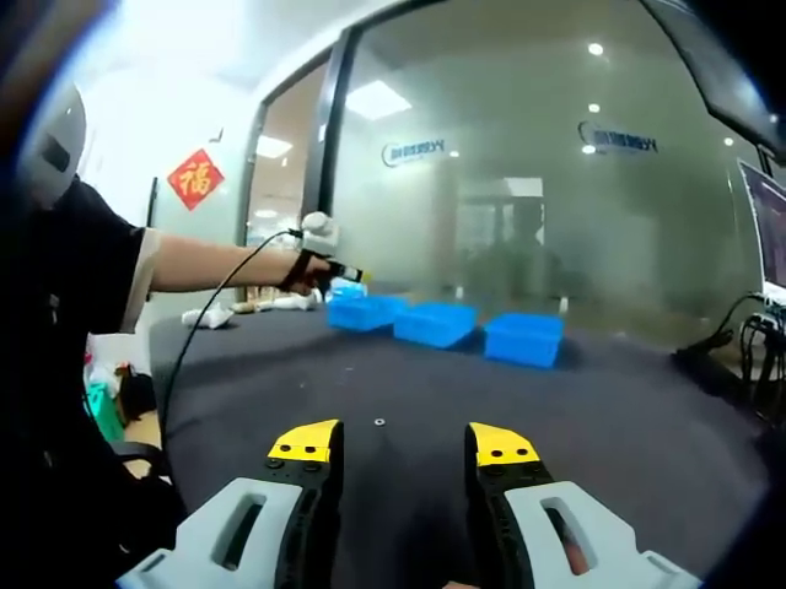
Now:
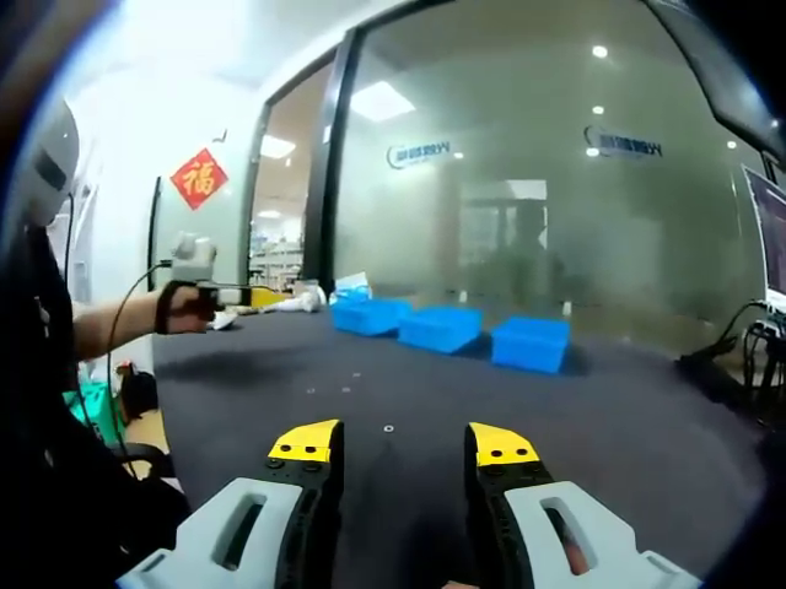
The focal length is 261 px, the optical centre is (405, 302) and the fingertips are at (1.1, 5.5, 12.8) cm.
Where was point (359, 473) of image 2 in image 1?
[356, 470]
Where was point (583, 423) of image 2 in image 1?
[578, 418]
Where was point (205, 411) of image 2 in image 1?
[203, 411]
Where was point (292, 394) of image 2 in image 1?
[290, 393]
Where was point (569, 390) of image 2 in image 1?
[564, 386]
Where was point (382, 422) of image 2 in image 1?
[374, 416]
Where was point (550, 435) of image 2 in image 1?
[546, 430]
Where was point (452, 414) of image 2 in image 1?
[447, 410]
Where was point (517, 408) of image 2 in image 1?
[512, 404]
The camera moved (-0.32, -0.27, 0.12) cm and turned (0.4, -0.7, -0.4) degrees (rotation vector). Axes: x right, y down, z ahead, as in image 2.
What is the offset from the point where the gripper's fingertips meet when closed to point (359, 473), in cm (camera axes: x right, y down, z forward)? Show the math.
Match in image 1: (356, 470)
Lens distortion: too large to triangulate
Depth ≈ 15.4 cm
Right of the camera ≈ -3.3 cm
Down from the camera ≈ 12.1 cm
From the fingertips = (right, down, depth) - fingertips = (-3.3, 12.1, 15.4) - (1.1, 5.5, 12.8) = (-4.4, 6.6, 2.6) cm
Between the fingers? no
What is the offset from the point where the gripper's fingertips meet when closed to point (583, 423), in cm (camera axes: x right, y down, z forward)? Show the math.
Match in image 1: (578, 418)
Lens distortion: too large to triangulate
Depth ≈ 19.9 cm
Right of the camera ≈ 18.3 cm
Down from the camera ≈ 12.5 cm
From the fingertips = (right, down, depth) - fingertips = (18.3, 12.5, 19.9) - (1.1, 5.5, 12.8) = (17.2, 7.0, 7.1) cm
Between the fingers? no
